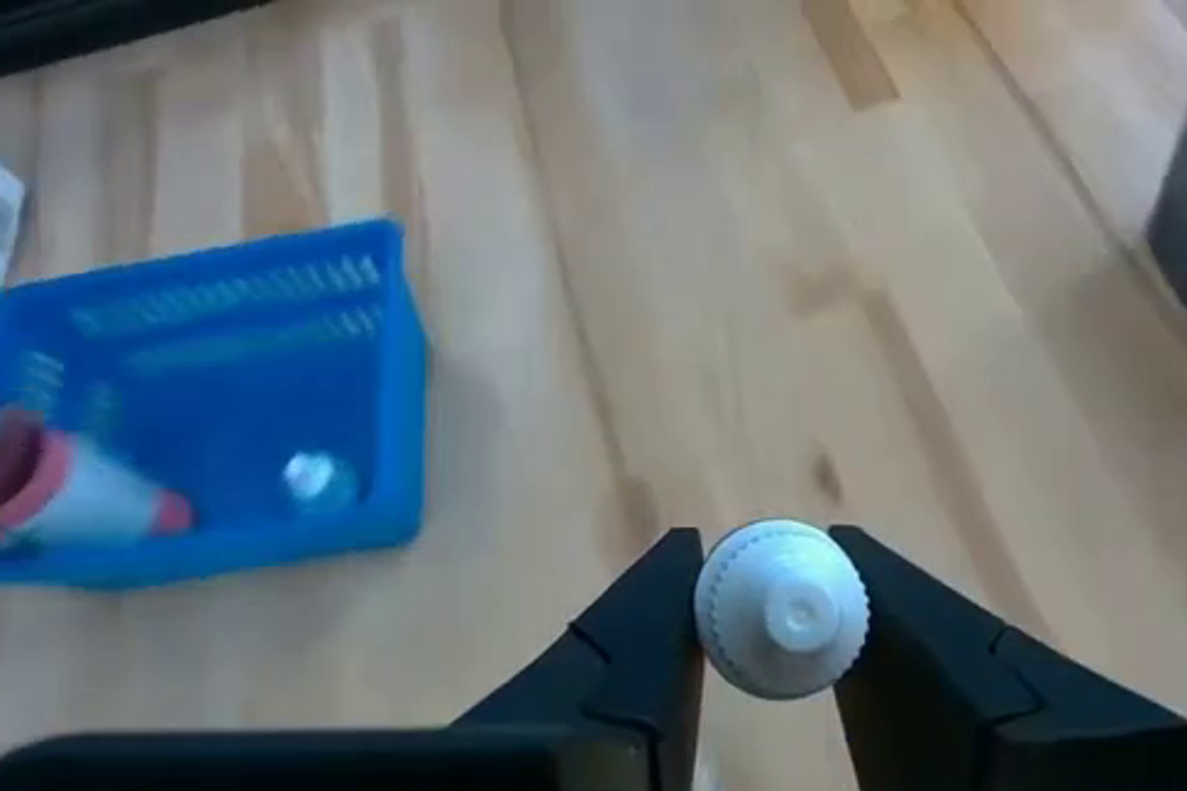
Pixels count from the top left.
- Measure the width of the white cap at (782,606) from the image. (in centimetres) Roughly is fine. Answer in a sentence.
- To fit around the white cap at (782,606), the fingers should spread 2 centimetres.
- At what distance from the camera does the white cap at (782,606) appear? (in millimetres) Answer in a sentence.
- The z-distance from the camera to the white cap at (782,606) is 79 millimetres.
